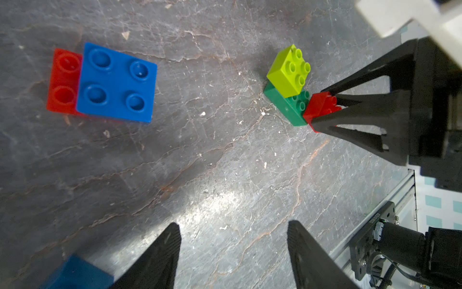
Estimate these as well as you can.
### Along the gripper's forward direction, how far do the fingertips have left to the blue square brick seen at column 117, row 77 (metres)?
0.024 m

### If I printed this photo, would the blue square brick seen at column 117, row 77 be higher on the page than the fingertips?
Yes

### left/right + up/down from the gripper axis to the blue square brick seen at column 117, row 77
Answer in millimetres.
Left: 58 mm / up: 78 mm

